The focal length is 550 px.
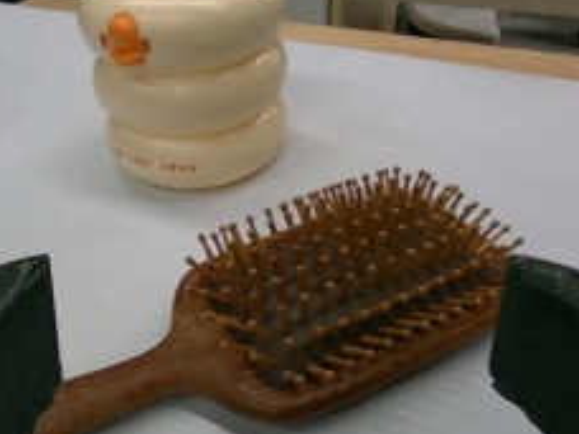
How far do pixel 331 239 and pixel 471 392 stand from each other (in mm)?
74

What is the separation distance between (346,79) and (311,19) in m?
1.232

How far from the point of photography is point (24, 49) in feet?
1.547

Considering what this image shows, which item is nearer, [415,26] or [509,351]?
[509,351]

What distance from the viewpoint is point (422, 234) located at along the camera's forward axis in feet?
0.737

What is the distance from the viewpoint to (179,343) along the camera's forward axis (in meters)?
0.193

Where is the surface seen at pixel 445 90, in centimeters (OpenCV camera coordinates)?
(10.3, -8.5, 39.0)

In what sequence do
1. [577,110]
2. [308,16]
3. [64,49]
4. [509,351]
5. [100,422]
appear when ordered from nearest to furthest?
[509,351]
[100,422]
[577,110]
[64,49]
[308,16]

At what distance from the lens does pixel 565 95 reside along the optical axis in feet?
1.241

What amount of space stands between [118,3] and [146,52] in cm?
2.4

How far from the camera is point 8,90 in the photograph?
40.6cm

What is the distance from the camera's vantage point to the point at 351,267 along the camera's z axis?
0.210 metres

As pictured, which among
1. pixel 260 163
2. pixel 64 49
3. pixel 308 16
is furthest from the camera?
pixel 308 16

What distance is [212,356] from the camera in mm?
189

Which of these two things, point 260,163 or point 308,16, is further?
point 308,16

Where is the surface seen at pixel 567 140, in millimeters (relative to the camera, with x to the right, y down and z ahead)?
(155, -42, 333)

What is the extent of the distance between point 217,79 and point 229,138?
0.105 ft

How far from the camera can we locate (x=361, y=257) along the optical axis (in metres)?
0.213

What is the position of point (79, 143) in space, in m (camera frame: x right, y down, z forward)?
(-0.133, -0.047, 0.340)

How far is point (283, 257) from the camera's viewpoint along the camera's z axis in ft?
0.706

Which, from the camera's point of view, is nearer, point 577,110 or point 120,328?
point 120,328

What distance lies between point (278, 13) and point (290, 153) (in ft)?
0.272

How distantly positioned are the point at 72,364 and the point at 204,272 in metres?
0.063
